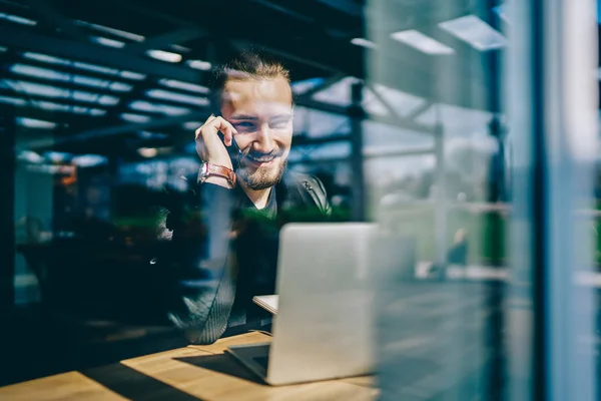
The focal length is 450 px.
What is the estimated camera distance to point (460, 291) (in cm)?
74

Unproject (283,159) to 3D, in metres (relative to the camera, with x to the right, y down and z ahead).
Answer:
(-0.08, -0.20, 2.23)

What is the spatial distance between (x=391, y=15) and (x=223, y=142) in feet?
4.86

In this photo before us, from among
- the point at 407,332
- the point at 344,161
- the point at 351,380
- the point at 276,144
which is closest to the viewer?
the point at 407,332

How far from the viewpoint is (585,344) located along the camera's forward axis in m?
0.65

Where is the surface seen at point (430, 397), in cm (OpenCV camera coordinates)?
(22, 33, 75)

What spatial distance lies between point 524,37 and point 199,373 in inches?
62.5

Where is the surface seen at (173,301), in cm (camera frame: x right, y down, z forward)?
(-77, 61, 270)

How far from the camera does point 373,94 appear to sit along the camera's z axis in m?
1.09

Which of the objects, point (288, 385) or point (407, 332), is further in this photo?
point (288, 385)

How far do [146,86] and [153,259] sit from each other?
115 cm

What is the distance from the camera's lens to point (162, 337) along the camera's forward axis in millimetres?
2408

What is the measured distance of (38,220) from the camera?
187 inches

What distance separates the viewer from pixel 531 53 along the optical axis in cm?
70

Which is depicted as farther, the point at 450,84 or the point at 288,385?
the point at 288,385

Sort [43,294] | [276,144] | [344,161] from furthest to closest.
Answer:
[43,294]
[276,144]
[344,161]

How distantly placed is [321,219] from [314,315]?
0.58 m

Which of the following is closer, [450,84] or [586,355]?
[586,355]

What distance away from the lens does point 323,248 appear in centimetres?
142

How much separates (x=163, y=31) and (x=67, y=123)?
2.31 metres

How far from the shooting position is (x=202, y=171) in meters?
2.27

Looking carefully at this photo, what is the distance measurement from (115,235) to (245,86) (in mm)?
1971

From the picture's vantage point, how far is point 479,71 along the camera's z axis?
75 cm
